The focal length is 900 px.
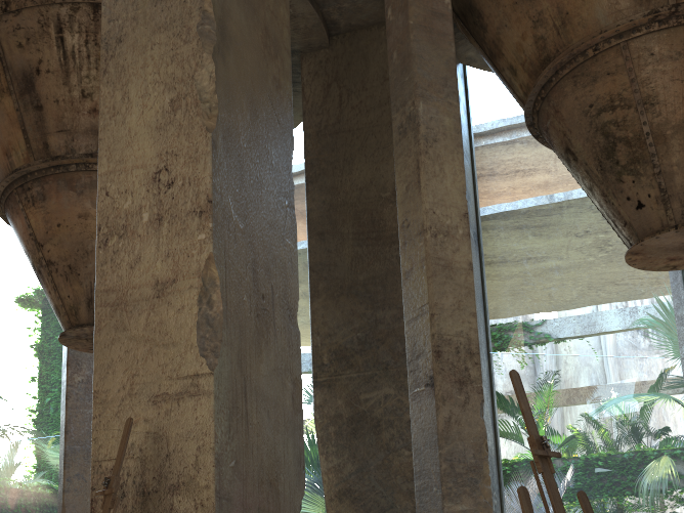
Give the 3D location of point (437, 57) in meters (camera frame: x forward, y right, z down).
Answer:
(5.89, 0.59, -1.22)

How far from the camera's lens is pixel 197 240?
164 inches

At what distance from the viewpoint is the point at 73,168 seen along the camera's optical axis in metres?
7.39

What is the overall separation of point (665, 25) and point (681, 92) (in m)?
0.43

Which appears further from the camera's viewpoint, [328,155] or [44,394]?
[44,394]

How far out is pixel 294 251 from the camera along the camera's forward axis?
5177 millimetres

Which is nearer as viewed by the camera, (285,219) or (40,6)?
(285,219)

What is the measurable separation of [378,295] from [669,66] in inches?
111

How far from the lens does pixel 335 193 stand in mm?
8122

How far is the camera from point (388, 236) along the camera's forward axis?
7.81 metres

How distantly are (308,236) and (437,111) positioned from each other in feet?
8.48

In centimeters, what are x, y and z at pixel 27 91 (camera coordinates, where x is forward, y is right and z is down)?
(741, -253, -131)

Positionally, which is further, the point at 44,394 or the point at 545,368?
the point at 545,368

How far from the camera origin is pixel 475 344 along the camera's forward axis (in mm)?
5234

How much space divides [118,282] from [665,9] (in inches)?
156

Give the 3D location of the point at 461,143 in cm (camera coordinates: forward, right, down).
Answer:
(573, 73, -68)

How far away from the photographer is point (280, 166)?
5187 mm

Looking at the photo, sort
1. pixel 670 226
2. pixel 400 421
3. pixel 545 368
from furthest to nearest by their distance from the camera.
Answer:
pixel 545 368 → pixel 400 421 → pixel 670 226

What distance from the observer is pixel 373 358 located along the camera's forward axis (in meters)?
7.46

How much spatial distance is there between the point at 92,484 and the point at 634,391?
155 feet

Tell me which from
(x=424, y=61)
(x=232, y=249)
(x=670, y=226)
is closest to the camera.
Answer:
(x=232, y=249)

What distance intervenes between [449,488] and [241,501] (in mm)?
1368

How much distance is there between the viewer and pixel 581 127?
21.5 feet
